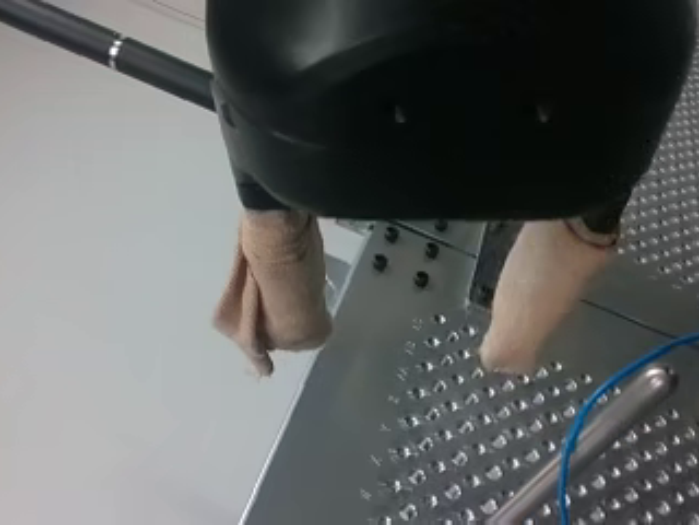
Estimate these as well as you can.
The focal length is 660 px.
Question: farther from camera: the point at (376,348) than the point at (427,232)? Yes or no?
Answer: No

Question: How far back from the lens is the point at (413,362)? Tell me briefly.
Answer: Looks like 39.2 cm.

Question: distance camera the point at (486,447)
Tell me briefly.
Answer: 36.6 cm or so.

Question: distance the point at (376,348) and the point at (413,362)
Tell me briefly.
Answer: ~2.4 cm

Question: Between the point at (103,499) and the point at (374,423), which is nearer the lens? Tell me briefly.
Answer: the point at (103,499)

